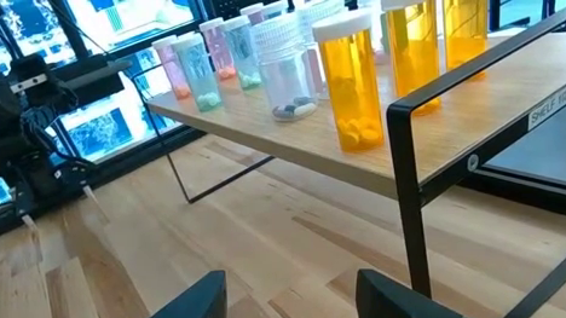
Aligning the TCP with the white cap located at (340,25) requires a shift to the right.
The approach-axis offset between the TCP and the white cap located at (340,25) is 98 millimetres.
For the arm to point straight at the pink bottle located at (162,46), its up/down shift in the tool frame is 80 millimetres up.
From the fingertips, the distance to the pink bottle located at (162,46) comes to 362 millimetres.
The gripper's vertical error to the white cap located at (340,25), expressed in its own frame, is 75 millimetres up.
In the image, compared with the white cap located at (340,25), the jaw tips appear lower.
